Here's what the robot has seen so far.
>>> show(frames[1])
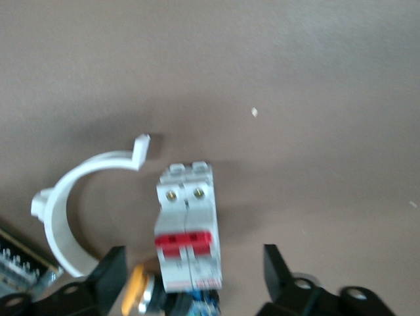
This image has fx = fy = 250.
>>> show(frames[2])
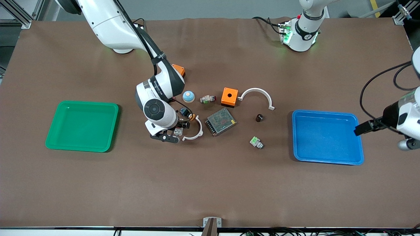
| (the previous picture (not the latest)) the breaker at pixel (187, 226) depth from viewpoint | 14.7 centimetres. |
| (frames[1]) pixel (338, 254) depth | 23.0 centimetres. |
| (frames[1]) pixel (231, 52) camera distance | 17.9 centimetres. |
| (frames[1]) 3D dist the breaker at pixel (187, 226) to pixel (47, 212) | 12.2 centimetres. |
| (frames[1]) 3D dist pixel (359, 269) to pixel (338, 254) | 2.8 centimetres. |
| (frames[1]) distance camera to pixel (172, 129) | 19.5 centimetres. |
